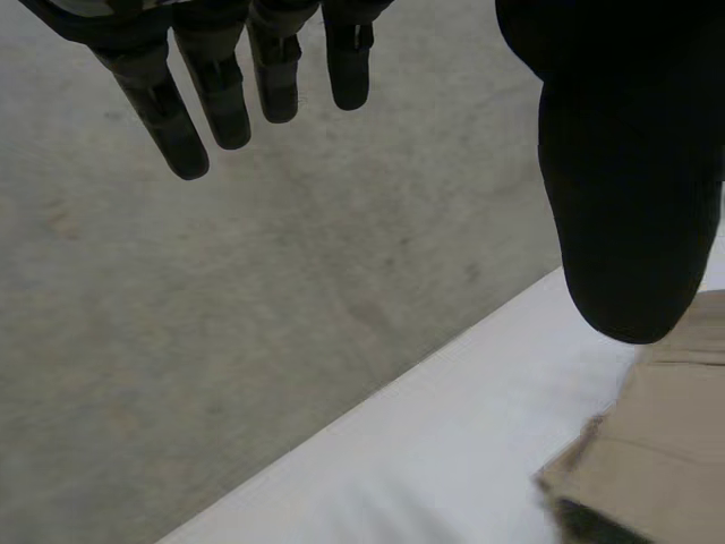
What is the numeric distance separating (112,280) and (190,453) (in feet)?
0.780

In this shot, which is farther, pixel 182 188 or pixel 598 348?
pixel 182 188

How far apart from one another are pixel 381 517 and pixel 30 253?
49.0cm

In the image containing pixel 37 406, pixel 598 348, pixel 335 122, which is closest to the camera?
pixel 598 348

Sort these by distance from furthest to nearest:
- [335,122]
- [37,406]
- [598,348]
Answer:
[335,122]
[37,406]
[598,348]

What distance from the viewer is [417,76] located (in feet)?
2.245

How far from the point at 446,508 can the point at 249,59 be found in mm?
585

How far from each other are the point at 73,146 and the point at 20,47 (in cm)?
12.7

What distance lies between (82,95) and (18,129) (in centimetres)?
8.1

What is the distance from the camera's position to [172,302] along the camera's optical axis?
0.562 meters

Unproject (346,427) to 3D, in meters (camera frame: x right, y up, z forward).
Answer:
(-0.022, -0.194, 0.567)

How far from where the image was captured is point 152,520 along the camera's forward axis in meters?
0.541

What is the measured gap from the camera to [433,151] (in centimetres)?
68.6

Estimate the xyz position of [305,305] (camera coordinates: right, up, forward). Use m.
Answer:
(-0.080, -0.041, 0.614)

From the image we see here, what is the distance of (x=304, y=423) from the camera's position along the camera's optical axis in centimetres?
60.4

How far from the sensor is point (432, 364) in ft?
2.039

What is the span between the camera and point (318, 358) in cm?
61.5

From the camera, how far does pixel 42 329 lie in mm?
517

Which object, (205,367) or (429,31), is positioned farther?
(429,31)

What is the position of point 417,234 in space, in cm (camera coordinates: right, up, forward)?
(8.1, 6.3, 67.1)

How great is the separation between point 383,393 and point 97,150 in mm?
481

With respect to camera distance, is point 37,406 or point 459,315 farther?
point 459,315

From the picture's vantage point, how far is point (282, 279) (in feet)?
1.989
